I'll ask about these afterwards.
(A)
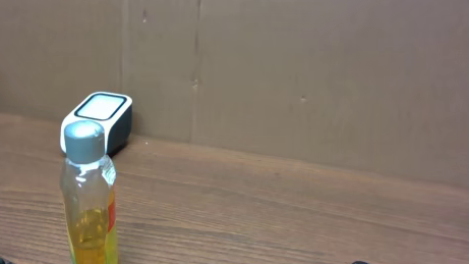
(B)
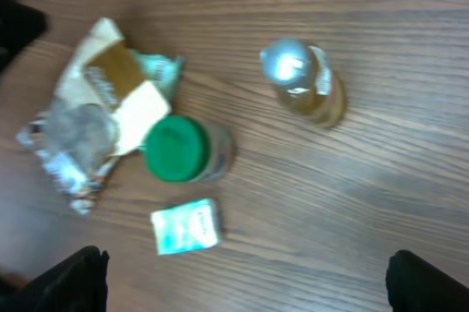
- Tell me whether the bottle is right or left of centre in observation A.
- Left
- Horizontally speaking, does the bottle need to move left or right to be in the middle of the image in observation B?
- Left
